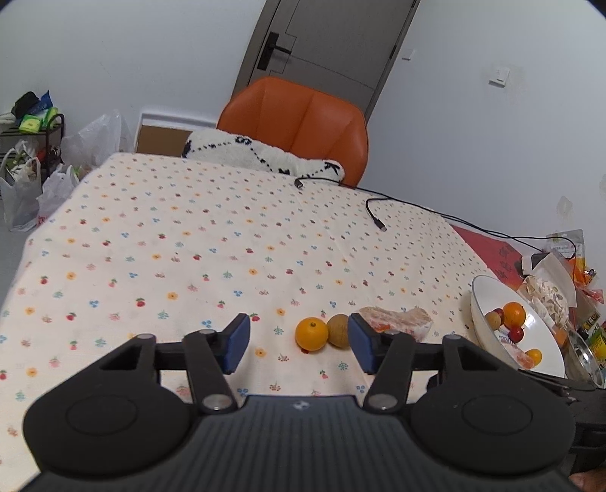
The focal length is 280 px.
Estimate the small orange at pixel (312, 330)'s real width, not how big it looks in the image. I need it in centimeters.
2.4

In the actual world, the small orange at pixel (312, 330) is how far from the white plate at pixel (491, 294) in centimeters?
31.6

